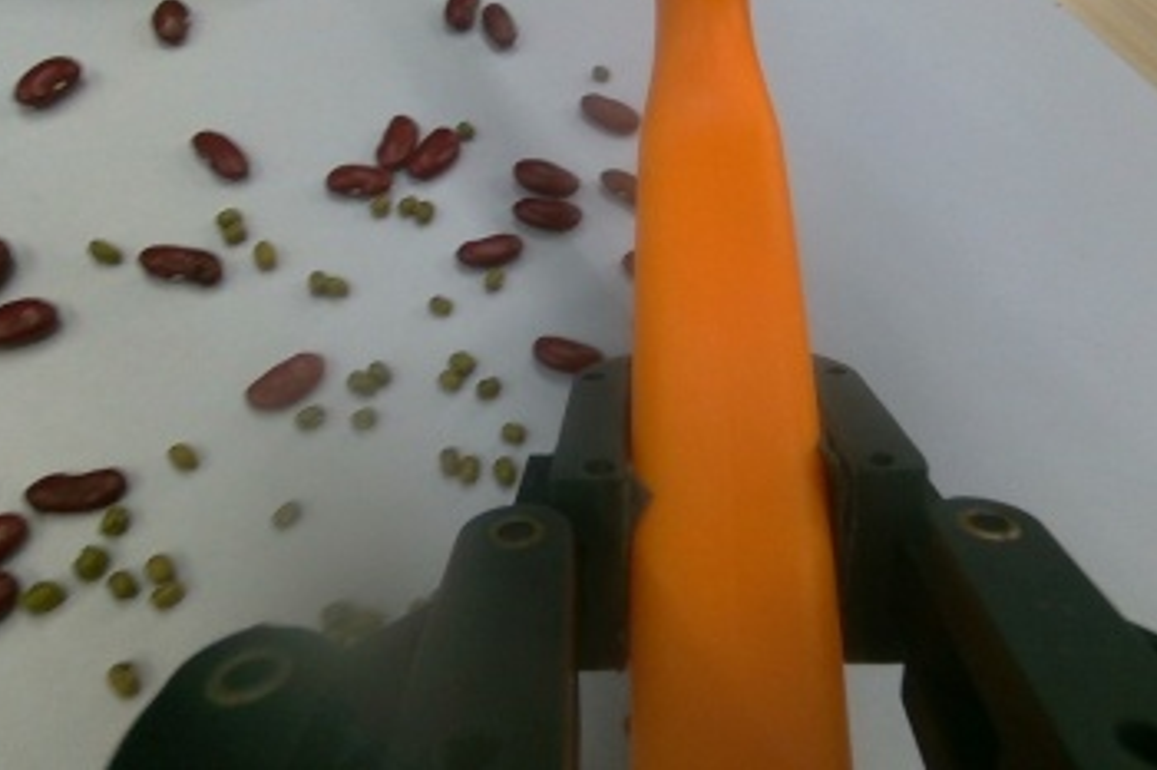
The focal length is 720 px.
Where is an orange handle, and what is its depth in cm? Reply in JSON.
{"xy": [732, 639], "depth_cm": 7.1}
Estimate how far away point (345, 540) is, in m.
0.132
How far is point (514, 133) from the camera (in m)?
0.185
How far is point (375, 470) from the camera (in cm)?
13.9
